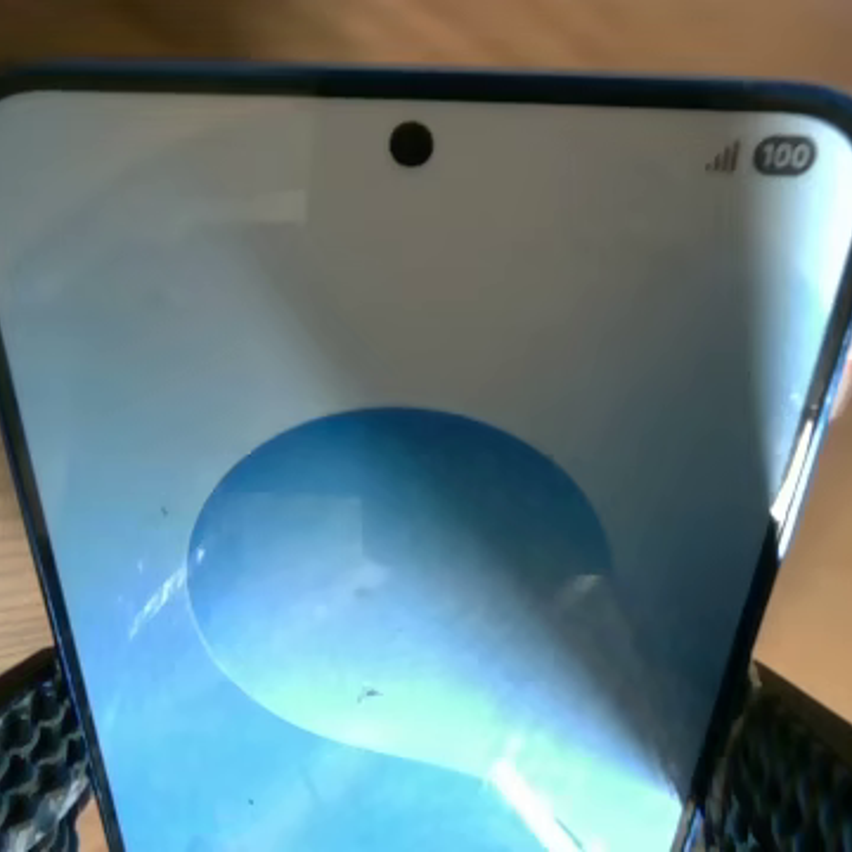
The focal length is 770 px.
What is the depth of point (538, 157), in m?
0.062
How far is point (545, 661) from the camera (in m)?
0.082
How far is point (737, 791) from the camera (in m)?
0.093
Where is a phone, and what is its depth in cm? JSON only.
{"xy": [415, 318], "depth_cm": 6.9}
